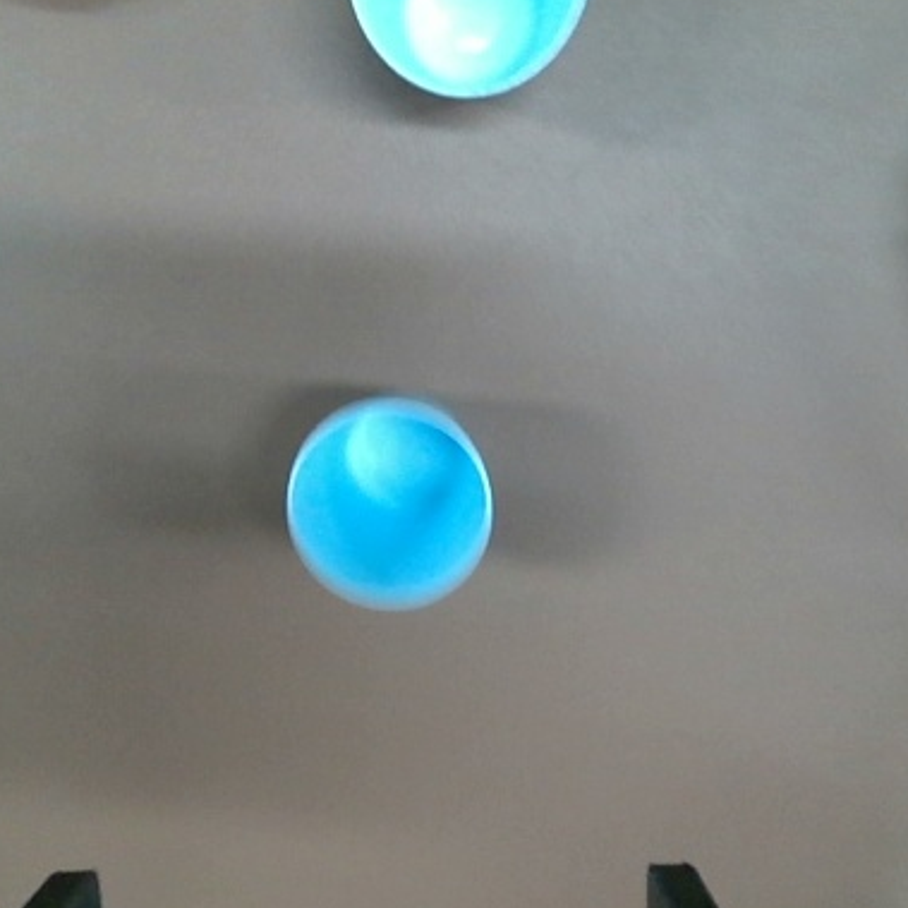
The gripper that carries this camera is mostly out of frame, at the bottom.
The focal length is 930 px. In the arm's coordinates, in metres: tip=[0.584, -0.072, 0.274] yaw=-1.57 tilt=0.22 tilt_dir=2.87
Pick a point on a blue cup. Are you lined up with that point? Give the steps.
Blue cup: at (389, 499)
Where the gripper would land: (443, 491)
Gap right in the image ≈ -0.025 m
Gap up in the image ≈ -0.007 m
Image right, in the arm's axes = (cos(yaw), sin(yaw)) = (cos(-1.57), sin(-1.57)) = (0.001, -1.000)
Image up, in the arm's axes = (-sin(yaw), cos(yaw)) = (1.000, 0.001)
Move = gap right × image right + gap up × image up = -0.025 × (0.001, -1.000) + (-0.007) × (1.000, 0.001) = (-0.007, 0.025) m
Target = tip + move = (0.584, -0.072) + (-0.007, 0.025) = (0.577, -0.047) m
Distance to move = √((-0.007)² + 0.025²) = 0.026 m
Lined up (within 0.02 m)? 0.026 ≥ 0.02, so no
